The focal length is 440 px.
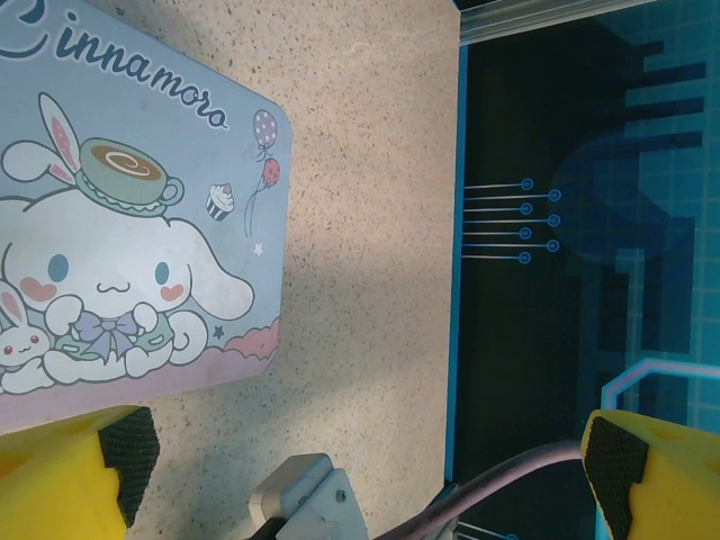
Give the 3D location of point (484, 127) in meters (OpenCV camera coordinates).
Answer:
(0.197, -0.225, 0.692)

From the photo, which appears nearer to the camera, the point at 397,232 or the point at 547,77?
the point at 397,232

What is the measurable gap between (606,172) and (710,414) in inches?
13.18

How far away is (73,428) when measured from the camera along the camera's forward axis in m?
0.078

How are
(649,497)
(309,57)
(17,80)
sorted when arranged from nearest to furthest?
(649,497), (17,80), (309,57)

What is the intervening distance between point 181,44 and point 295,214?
0.135m

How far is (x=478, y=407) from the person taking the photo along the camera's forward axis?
0.691 m

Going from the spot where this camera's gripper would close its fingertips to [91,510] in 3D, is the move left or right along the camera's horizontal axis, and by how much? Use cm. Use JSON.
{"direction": "left", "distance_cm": 4.7}

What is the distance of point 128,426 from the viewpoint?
8.4 cm

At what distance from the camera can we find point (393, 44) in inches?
18.34

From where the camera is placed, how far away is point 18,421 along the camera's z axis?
0.405 ft

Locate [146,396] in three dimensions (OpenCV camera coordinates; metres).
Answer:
(-0.077, 0.046, 0.157)

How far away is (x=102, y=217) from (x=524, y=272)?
614 millimetres

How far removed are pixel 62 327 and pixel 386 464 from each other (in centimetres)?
42.2

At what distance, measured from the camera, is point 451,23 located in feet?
2.019

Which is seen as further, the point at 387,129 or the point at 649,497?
the point at 387,129

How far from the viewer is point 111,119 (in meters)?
0.142

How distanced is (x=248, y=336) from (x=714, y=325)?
1.967ft

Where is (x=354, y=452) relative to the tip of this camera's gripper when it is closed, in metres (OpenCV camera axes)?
(-0.006, 0.145, 0.334)

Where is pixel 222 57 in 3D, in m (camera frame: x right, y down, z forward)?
(-0.086, -0.133, 0.273)

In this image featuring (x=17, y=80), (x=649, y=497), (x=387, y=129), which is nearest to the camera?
(x=649, y=497)

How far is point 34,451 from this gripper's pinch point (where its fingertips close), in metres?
0.059

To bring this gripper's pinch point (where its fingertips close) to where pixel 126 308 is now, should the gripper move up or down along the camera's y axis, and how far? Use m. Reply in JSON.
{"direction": "up", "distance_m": 0.021}

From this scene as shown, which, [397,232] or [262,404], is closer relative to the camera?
[262,404]

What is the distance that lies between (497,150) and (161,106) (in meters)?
0.612

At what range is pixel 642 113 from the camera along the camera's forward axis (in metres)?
0.580

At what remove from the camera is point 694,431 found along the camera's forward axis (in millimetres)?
77
